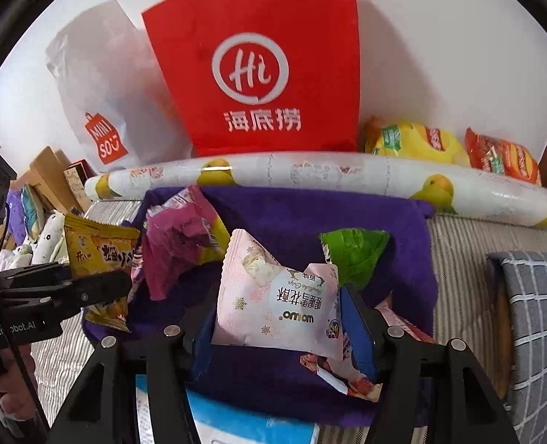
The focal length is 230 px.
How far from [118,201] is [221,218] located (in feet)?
0.83

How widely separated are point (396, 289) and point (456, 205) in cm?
12.5

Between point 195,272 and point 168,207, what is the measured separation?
0.245ft

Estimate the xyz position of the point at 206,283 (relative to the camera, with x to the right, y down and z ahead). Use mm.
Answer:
(-69, 62, 220)

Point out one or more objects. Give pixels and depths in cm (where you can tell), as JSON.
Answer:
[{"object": "blue-and-white box", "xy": [242, 434]}, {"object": "pale pink snack packet", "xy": [276, 302], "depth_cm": 8.8}]

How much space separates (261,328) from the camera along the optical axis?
0.08 m

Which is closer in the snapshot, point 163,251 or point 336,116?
point 163,251

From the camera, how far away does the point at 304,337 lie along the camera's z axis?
3.41 inches

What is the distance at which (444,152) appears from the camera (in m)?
0.24

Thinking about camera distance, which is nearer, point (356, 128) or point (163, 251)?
point (163, 251)

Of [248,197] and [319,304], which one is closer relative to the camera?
[319,304]

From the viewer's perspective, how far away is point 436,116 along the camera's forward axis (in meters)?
0.27

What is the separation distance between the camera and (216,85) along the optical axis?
0.713 ft

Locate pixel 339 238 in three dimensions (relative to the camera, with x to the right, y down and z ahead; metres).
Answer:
(0.048, 0.012, 0.158)

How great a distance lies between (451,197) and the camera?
0.613 ft

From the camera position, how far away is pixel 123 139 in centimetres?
26.6

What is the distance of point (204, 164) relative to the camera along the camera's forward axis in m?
0.25

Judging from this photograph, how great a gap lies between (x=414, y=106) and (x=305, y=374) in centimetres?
38.6
